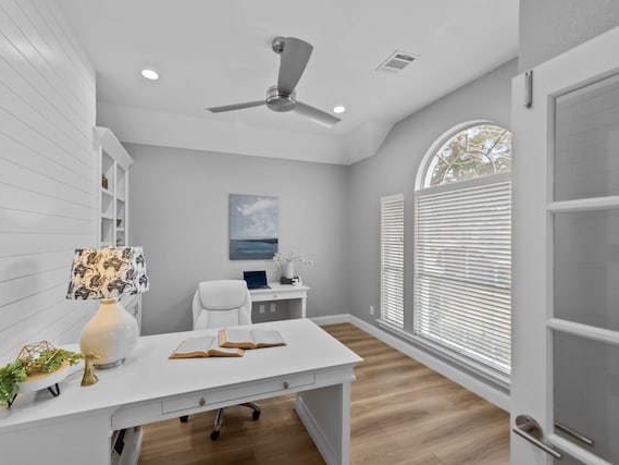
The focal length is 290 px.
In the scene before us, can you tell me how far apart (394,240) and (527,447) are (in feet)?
9.16

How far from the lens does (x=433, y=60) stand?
7.47 ft

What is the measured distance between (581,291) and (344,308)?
380 cm

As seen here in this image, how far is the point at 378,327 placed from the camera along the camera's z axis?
3.83m

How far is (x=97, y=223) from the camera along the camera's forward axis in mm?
2248

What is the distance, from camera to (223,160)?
3755 millimetres

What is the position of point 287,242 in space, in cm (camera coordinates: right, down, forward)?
(-32, 14, 412)

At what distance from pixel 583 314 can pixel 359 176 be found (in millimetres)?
3552

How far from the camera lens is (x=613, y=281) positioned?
0.77 m

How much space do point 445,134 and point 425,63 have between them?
782 millimetres

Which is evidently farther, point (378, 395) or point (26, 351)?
point (378, 395)

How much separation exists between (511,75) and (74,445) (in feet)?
10.9

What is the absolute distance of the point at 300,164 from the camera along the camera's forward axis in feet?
13.7

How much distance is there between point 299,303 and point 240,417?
1775 millimetres

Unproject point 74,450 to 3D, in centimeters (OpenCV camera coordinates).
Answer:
(-86, 79, 102)

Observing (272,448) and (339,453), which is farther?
(272,448)

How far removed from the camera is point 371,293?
13.1 feet

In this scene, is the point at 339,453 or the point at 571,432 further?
the point at 339,453

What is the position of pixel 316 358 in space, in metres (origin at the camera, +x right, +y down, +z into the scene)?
(0.03, 0.65, 1.48)

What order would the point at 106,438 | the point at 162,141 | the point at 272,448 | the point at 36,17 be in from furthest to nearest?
the point at 162,141 > the point at 272,448 > the point at 36,17 > the point at 106,438

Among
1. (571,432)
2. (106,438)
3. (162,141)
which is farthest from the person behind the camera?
(162,141)

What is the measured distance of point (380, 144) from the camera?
3.74 meters

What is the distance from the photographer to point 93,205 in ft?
7.15
